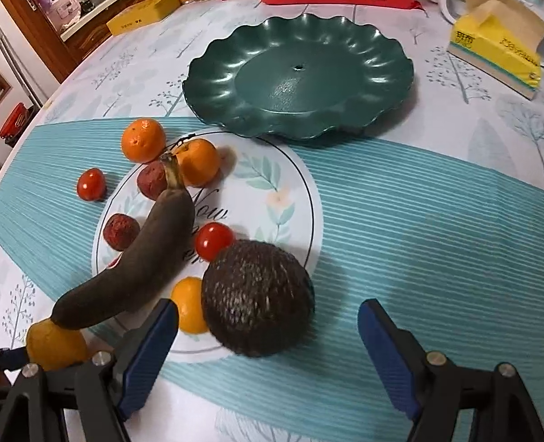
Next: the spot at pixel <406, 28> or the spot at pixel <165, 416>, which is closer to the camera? the spot at pixel <165, 416>
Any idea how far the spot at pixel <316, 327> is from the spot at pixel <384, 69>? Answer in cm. 24.7 cm
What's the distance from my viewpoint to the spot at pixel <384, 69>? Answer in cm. 23.2 cm
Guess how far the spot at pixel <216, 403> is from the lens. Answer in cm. 14.4 cm
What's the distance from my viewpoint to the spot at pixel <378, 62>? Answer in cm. 24.2 cm
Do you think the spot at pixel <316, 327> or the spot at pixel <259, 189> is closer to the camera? the spot at pixel <316, 327>
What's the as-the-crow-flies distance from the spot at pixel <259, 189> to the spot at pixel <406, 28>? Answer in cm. 35.0 cm
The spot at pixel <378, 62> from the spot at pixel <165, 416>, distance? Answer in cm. 36.8 cm
